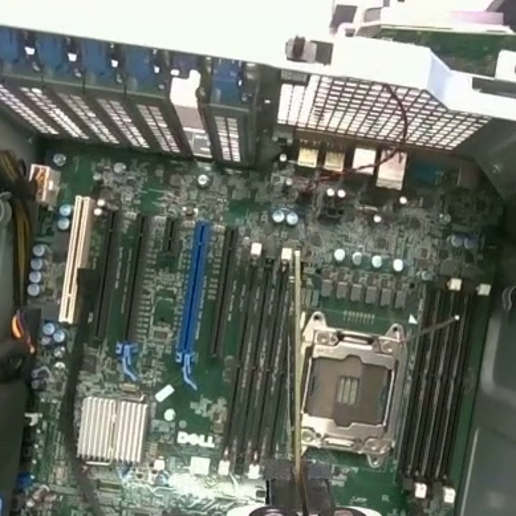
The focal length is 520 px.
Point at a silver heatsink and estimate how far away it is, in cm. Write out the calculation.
Location: (113, 426)
Edge pixels: (80, 427), (145, 434)
Size in pixels = √((145 - 80)² + (434 - 427)²) = 65 px
True size ≈ 4.5 cm
Distance from the camera = focal length · true size / size in pixels = 520 · 4.5 / 65 = 36.0 cm
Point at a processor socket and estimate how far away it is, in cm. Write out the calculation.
Location: (352, 368)
Edge pixels: (339, 450), (357, 332)
Size in pixels = √((357 - 339)² + (450 - 332)²) = 119 px
True size ≈ 8.3 cm
Distance from the camera = focal length · true size / size in pixels = 520 · 8.3 / 119 = 36.3 cm
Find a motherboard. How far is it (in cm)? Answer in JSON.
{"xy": [193, 364], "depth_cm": 36.5}
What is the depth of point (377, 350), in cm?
36.5
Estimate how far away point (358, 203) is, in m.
0.36
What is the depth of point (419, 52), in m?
0.21
